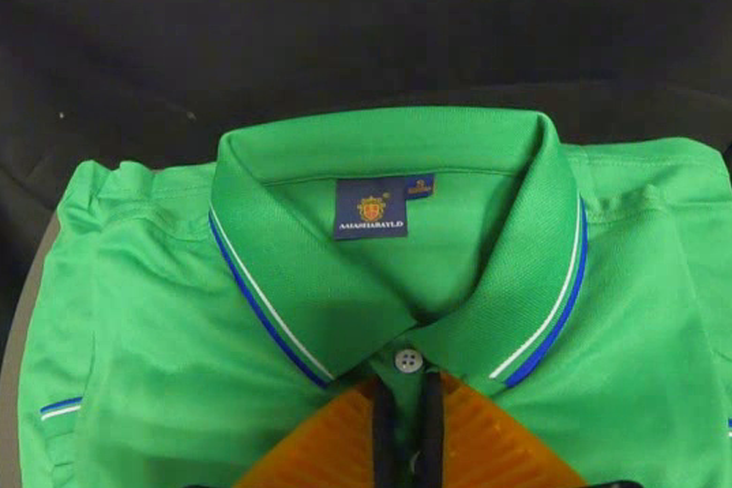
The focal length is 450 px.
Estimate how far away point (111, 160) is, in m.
0.757
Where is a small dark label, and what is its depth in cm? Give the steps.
Position in the image: (371, 196)
Opposite edges: (337, 209), (405, 207)
Span in pixels = sqrt((405 - 337)**2 + (209 - 207)**2) = 68 px
Actual span ~ 2.6 cm
Distance = focal length * actual span / span in pixels = 450 * 2.6 / 68 = 17.2 cm
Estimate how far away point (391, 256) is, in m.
0.161
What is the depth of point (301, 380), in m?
0.145
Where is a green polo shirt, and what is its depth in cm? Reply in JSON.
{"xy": [565, 281], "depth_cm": 14.3}
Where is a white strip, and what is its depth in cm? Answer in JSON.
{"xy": [232, 254], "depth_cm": 16.0}
